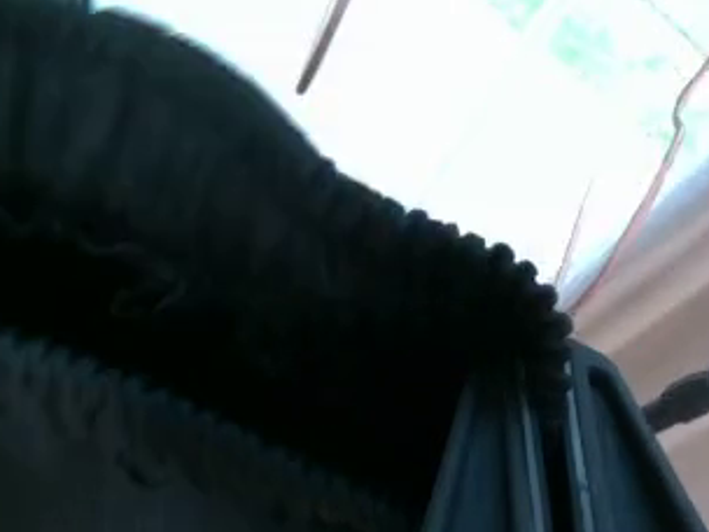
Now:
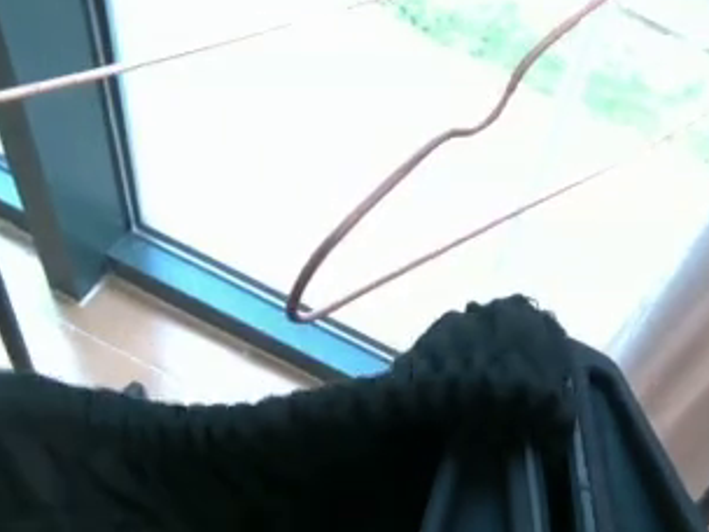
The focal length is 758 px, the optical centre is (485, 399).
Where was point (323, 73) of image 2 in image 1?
out of view
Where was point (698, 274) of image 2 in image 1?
[673, 214]
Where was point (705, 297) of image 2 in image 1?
[673, 238]
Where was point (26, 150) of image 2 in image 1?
out of view
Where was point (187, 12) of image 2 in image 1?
out of view
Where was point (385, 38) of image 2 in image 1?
out of view
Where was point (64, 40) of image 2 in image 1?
out of view
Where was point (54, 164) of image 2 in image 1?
out of view
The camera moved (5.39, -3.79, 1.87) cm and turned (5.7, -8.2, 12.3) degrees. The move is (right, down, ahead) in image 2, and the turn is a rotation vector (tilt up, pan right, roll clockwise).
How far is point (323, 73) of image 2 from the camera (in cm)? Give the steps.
Same point in image 1: out of view, so can't triangulate
Depth ≈ 99.3 cm
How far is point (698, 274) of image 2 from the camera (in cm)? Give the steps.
Same point in image 1: (673, 214)
Lens distortion: small
Corrected for the turn = (673, 214) rotated by (-5.7, 8.2, -12.3) degrees = (749, 238)
Shift in x = 749 − 698 = 51 px
Pixels from centre = 749 − 485 = 264 px
Depth = (focal length × move right − pixels from centre × move ahead) ÷ shift = (758 × 5.39 − 264 × 1.87) ÷ 51 = (4085.62 − 493.68) ÷ 51 = 3591.94 ÷ 51 = 70.4 cm
